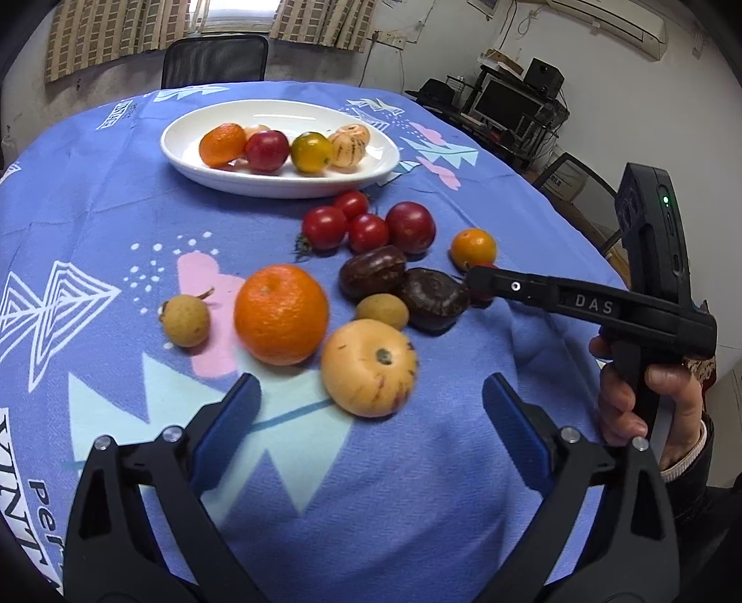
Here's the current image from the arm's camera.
From the image, the width of the pale striped melon is estimated at 4.1 cm.
The estimated depth of the small tan longan from the camera is 11.0 cm.
The camera's distance to the white oval plate comes out to 21.2 cm.
